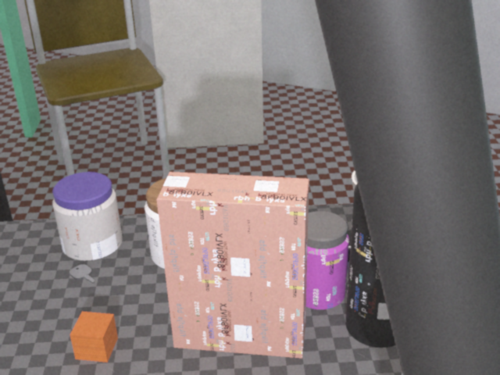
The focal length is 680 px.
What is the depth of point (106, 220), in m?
0.901
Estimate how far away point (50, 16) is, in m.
2.695
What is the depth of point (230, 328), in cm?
75.3
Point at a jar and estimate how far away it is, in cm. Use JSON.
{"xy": [87, 216], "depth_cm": 88.0}
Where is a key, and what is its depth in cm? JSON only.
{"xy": [81, 273], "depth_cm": 89.9}
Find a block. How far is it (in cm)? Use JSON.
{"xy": [94, 337], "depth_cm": 74.7}
